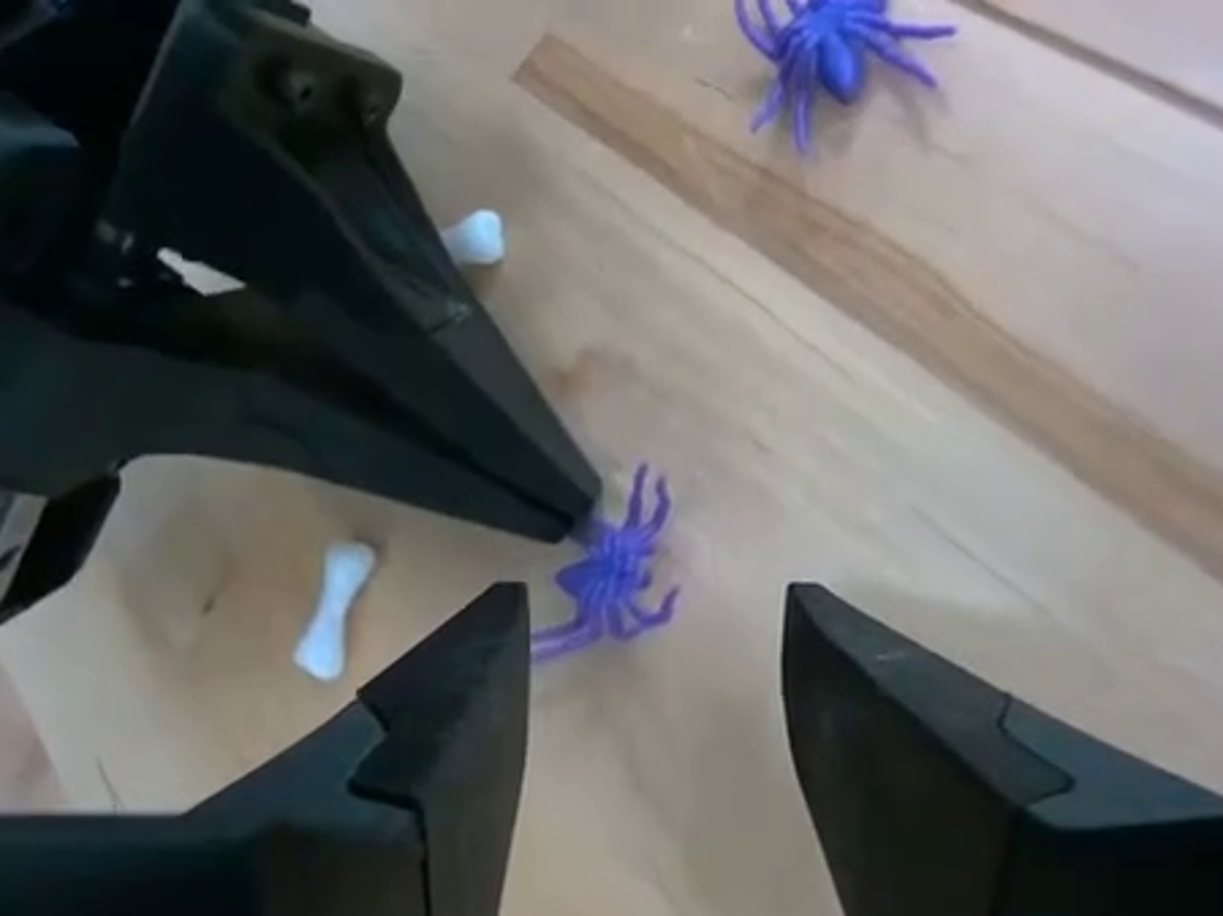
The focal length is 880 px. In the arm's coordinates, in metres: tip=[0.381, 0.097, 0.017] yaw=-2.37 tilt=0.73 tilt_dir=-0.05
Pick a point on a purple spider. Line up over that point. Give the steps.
Purple spider: pixel (610, 577)
Spot straight below the gripper: (738, 632)
Gap right in the picture: about -0.021 m
Gap up in the picture: about 0.009 m
Picture right, in the arm's axes = (cos(yaw), sin(yaw)) = (cos(-2.37), sin(-2.37)) = (-0.717, -0.697)
Picture up, in the arm's axes = (-sin(yaw), cos(yaw)) = (0.697, -0.717)
Move = gap right * picture right + gap up * picture up = -0.021 * (-0.717, -0.697) + 0.009 * (0.697, -0.717) = (0.021, 0.008) m
Goal = tip + move = (0.381, 0.097) + (0.021, 0.008) = (0.402, 0.105) m
Distance to move = sqrt(0.021^2 + 0.008^2) = 0.022 m
Lined up already (within 0.02 m)? 0.022 >= 0.02, so no
